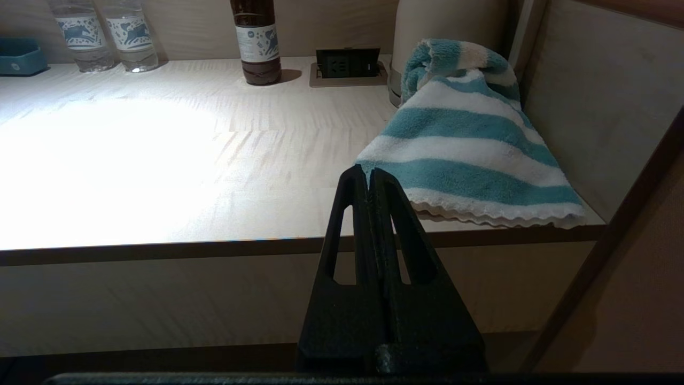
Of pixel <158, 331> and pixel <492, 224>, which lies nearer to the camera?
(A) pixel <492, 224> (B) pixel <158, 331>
A
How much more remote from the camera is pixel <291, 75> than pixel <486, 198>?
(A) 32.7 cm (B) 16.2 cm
A
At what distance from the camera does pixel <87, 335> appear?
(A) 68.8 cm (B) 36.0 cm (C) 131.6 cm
B
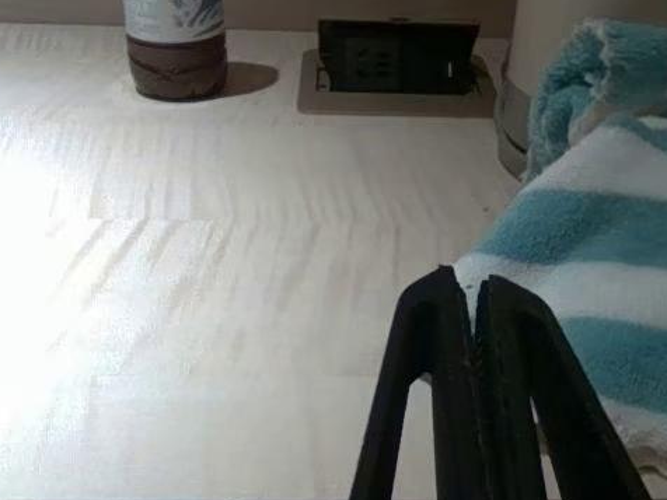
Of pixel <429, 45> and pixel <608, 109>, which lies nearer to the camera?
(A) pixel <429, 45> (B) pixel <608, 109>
B
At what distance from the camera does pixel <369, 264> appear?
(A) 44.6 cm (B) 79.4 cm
A
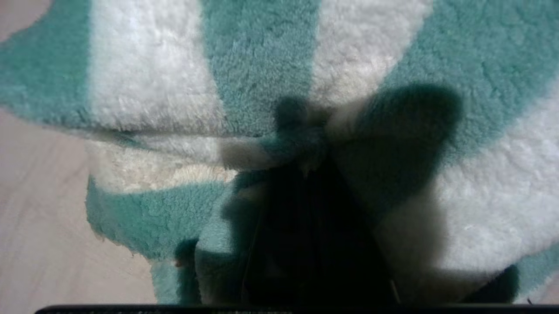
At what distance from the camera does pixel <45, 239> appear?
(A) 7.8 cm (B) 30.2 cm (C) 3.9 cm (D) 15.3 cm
D
